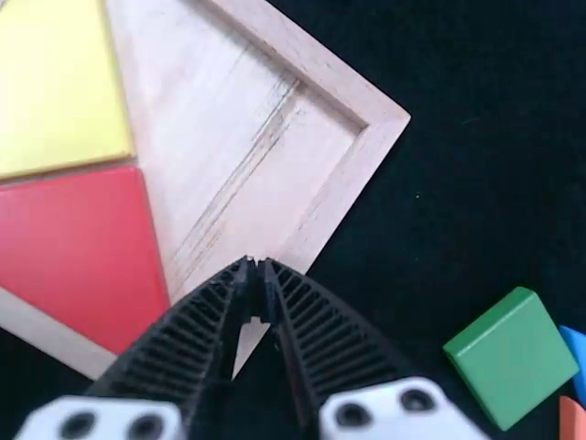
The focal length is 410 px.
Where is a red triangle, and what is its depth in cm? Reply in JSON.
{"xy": [74, 248], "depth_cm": 12.2}
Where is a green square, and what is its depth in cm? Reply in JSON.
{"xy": [512, 358], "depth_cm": 13.8}
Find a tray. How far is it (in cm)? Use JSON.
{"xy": [276, 137], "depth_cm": 13.5}
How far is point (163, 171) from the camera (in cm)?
13.3
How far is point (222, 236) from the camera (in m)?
0.14
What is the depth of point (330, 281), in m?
0.14
